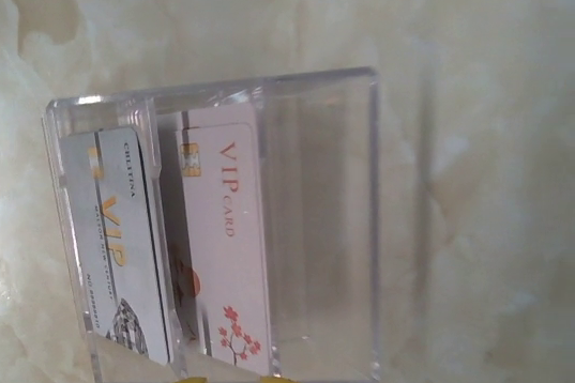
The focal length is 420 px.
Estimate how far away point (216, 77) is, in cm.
17.7
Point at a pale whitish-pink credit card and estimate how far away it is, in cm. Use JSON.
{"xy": [212, 142], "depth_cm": 13.8}
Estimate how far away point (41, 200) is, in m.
0.18
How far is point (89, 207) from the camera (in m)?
0.16
